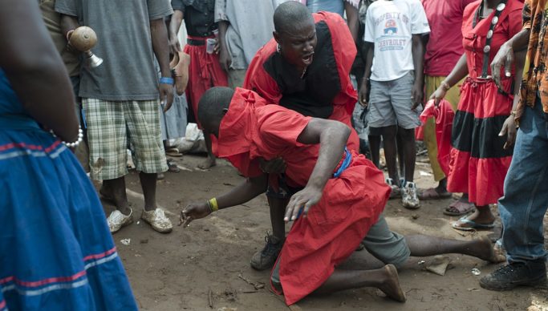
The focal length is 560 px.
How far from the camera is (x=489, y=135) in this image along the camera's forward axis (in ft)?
12.4

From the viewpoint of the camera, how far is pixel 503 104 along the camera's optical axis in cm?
376

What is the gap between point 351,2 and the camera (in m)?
5.11

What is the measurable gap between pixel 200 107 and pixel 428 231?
2146mm

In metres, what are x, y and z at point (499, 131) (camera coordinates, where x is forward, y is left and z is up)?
(3.76, -1.51, 0.16)

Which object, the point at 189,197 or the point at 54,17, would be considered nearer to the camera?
the point at 54,17

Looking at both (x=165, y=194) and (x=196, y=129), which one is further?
(x=196, y=129)

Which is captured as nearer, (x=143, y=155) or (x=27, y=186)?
(x=27, y=186)

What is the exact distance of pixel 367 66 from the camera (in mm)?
5113

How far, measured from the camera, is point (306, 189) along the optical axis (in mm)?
2525

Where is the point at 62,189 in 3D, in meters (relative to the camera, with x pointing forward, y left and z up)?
(1.57, 0.59, -0.10)

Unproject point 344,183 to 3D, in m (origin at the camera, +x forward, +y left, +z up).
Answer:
(3.02, -0.38, -0.15)

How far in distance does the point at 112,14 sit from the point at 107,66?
348 mm

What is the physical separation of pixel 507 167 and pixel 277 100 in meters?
1.64

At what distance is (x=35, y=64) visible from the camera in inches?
54.8

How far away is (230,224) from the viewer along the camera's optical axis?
14.2 feet

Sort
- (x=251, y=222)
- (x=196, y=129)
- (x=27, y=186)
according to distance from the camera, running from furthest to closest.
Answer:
(x=196, y=129) → (x=251, y=222) → (x=27, y=186)

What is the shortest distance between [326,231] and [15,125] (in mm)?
1854

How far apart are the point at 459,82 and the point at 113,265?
3941mm

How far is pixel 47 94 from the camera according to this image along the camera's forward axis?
1.46m

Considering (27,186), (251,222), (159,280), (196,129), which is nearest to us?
(27,186)

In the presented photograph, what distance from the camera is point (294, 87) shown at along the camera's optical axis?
11.5 ft

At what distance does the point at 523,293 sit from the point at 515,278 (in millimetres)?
107
